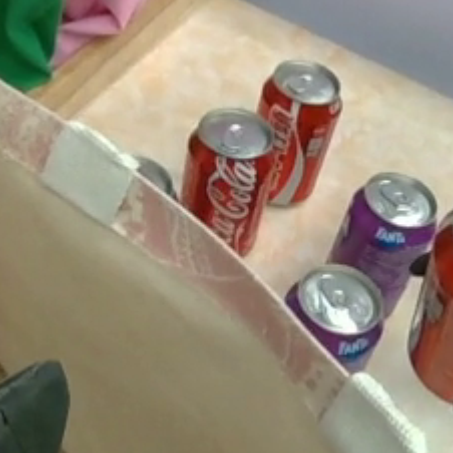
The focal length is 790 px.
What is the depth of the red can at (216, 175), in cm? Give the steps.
Real span ≈ 6.0 cm
Endpoints: (186, 167), (267, 189)
Span in the image = √((267 - 186)² + (189 - 167)²) = 84 px
Depth = focal length × real span / span in the image = 790 × 6.0 / 84 = 56.4 cm
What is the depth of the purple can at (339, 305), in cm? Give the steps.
Real span ≈ 5.9 cm
Endpoints: (307, 273), (375, 341)
Span in the image = √((375 - 307)² + (341 - 273)²) = 96 px
Depth = focal length × real span / span in the image = 790 × 5.9 / 96 = 48.6 cm
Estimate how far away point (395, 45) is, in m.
0.902
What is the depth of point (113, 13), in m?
0.657
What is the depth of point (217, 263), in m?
0.302
